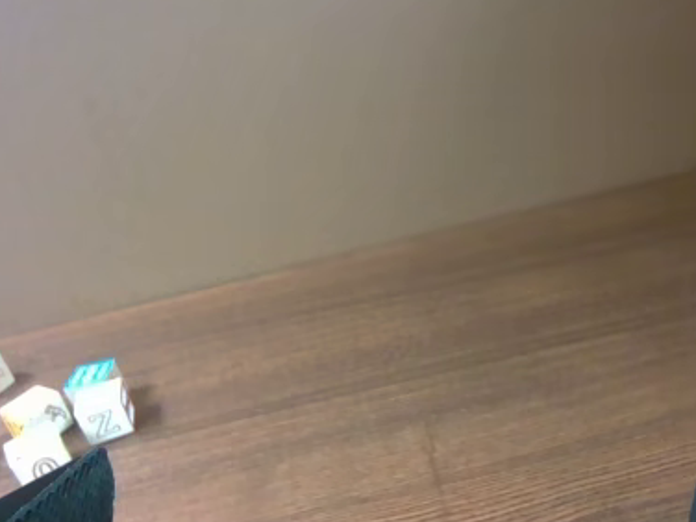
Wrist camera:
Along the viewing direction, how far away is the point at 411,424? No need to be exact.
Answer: The point at 411,424 is at a depth of 38 centimeters.
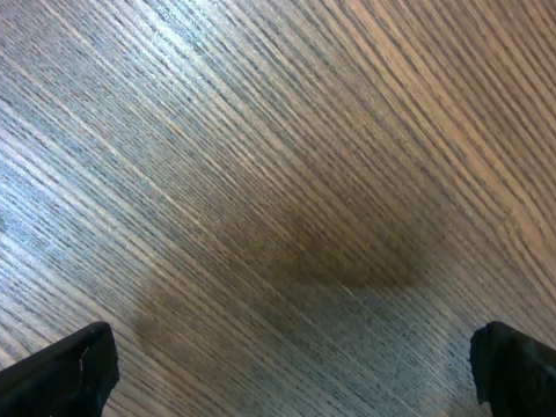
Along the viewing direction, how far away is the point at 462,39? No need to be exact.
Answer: The point at 462,39 is at a depth of 10 centimeters.
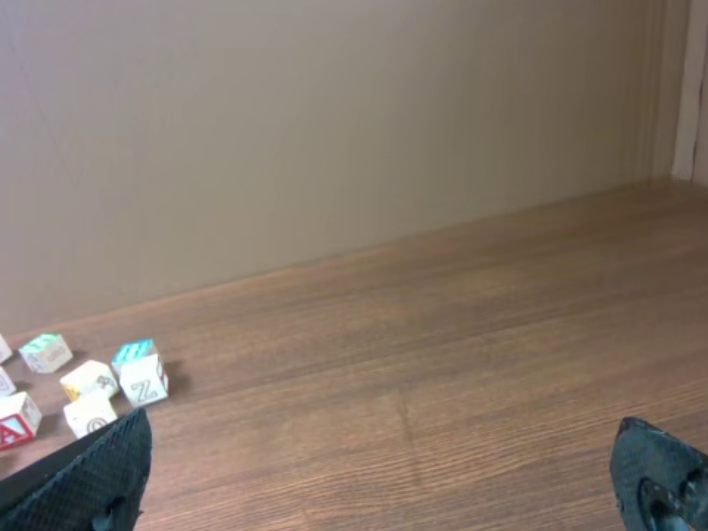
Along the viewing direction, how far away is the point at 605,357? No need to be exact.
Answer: The point at 605,357 is at a depth of 36 centimeters.
